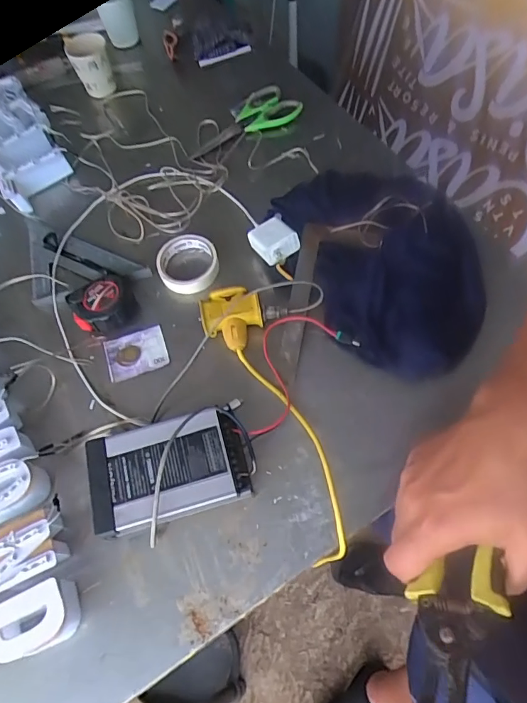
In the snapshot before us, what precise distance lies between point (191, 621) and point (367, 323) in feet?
1.370

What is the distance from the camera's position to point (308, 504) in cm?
55.1

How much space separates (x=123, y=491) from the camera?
529mm

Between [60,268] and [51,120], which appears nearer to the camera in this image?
[60,268]

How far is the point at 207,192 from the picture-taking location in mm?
800

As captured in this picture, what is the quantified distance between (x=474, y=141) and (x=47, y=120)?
1.099m

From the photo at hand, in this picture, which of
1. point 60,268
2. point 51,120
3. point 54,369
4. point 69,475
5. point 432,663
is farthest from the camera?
point 51,120

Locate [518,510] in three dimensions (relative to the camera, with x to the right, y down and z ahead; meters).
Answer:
(0.150, 0.094, 0.275)

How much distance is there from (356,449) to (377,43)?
1.135m

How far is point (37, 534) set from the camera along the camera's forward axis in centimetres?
51.8

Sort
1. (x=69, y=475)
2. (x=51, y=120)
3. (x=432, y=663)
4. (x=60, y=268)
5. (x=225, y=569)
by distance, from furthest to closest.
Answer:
1. (x=51, y=120)
2. (x=60, y=268)
3. (x=69, y=475)
4. (x=225, y=569)
5. (x=432, y=663)

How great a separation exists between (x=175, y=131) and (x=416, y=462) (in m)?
0.814

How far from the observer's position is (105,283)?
0.678 metres

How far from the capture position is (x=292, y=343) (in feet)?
2.072

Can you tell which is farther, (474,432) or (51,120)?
(51,120)

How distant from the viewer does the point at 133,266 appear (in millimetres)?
734

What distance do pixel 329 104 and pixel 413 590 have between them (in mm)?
887

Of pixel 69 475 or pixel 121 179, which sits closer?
pixel 69 475

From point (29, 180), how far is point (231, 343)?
20.05 inches

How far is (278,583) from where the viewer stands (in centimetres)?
51.9

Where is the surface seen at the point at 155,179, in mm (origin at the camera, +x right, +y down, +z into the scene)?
(-192, -305, 826)

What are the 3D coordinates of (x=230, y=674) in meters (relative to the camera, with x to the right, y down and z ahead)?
(-0.080, 0.781, 1.128)

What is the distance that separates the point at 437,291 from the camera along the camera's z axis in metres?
0.631
